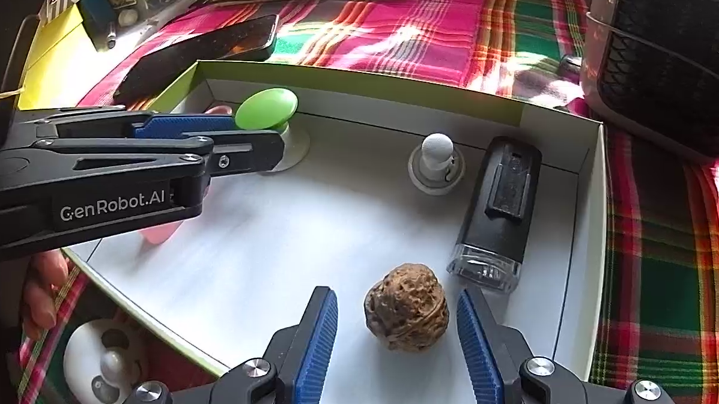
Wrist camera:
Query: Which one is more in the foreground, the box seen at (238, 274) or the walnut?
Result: walnut
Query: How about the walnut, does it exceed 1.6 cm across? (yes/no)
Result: yes
